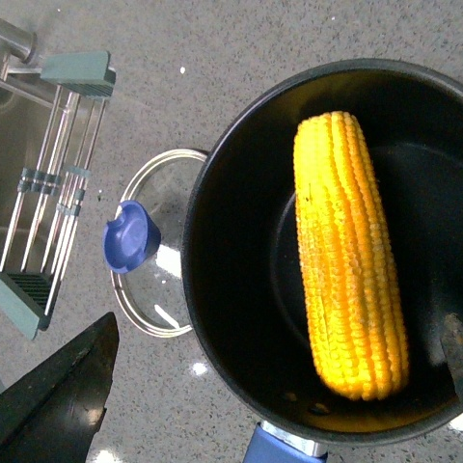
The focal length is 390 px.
<question>Is the gripper's right side, from the camera's view, the side facing the cob?</question>
<answer>yes</answer>
<question>For the shortest reach from an image edge to the cob, should the arm enter from the left or right edge?</question>
<answer>right</answer>
